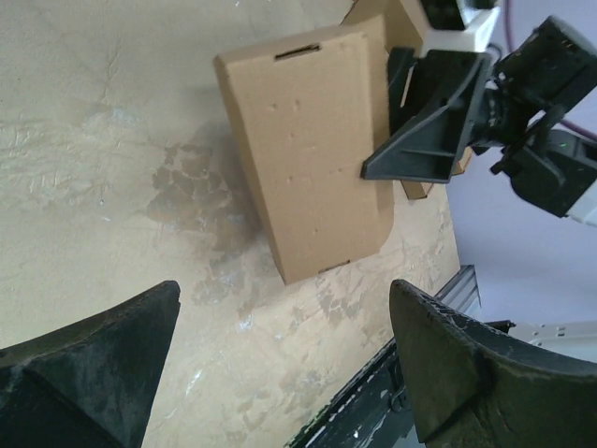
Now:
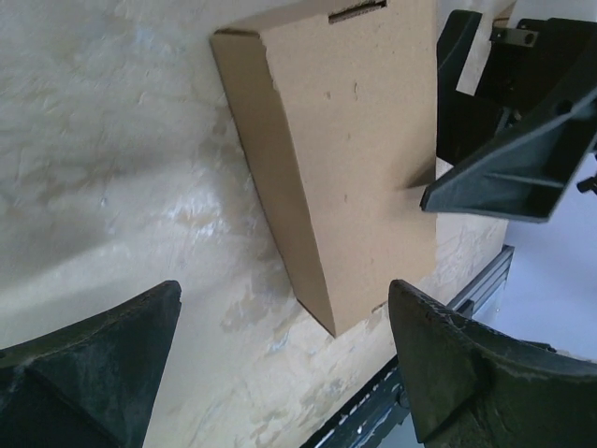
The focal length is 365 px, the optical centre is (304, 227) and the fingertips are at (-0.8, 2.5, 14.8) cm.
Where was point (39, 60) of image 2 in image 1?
[65, 126]
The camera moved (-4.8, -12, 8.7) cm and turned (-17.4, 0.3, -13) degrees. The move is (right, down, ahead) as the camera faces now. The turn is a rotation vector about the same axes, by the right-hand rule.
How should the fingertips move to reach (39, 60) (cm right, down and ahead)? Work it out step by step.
Same point in image 1: (65, 126)
Lens distortion: small
Without the rotation = (65, 126) rotated by (17.4, -0.3, 13) degrees = (68, -74)
Shift in y = -74 − 60 = -134 px
Pixels from centre = -74 − 227 = -301 px
Depth = (focal length × move down − pixels from centre × move ahead) / shift = (365 × (-12) − (-301) × 8.7) / (-134) = (-4380 − (-2618.7)) / (-134) = -1761.3 / (-134) = 13.1 cm
Right of the camera = (x − centre x) × depth / focal length = (39 − 304) × 13.1 / 365 = -9.5 cm
Down from the camera = (y − centre y) × depth / focal length = (60 − 227) × 13.1 / 365 = -6.0 cm
From the fingertips = (right, down, depth) − fingertips = (-9.5, -6.0, 13.1) − (-0.8, 2.5, 14.8) = (-8.7, -8.5, -1.7) cm
Would closing now pinch that exact spot? no
